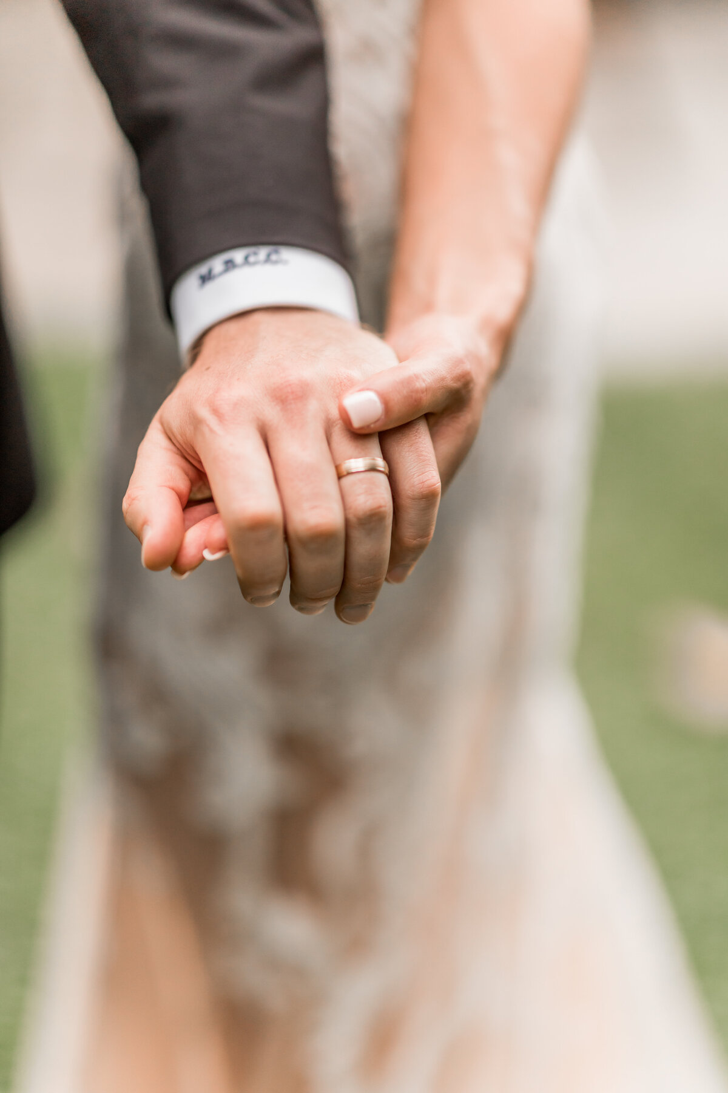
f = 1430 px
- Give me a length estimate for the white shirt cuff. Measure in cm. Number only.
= 7.8
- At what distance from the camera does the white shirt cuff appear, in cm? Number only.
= 61.4
